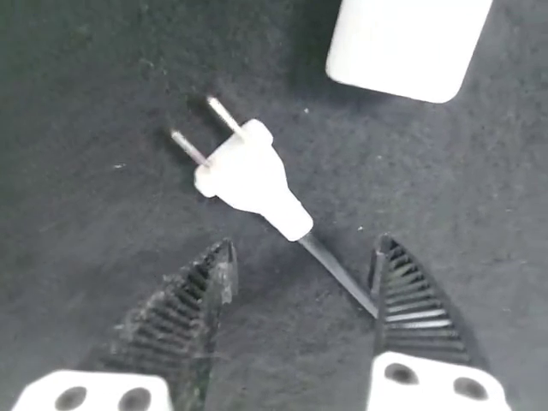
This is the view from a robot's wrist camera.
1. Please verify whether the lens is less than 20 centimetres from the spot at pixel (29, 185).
yes
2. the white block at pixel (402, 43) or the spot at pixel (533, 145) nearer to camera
That would be the white block at pixel (402, 43).
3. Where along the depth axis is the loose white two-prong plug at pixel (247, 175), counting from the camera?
Estimated at 11 centimetres.
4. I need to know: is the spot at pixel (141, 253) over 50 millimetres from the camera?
yes
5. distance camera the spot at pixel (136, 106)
It's 11 centimetres away.
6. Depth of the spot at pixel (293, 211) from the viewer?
The spot at pixel (293, 211) sits about 12 centimetres away.
